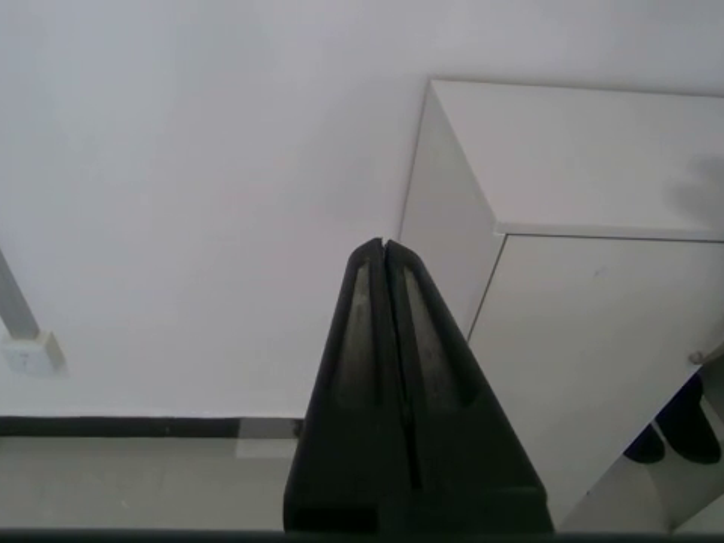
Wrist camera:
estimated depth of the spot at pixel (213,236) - 0.746m.
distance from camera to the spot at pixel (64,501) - 0.975m.
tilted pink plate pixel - Not in view.
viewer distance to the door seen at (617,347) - 0.501m.
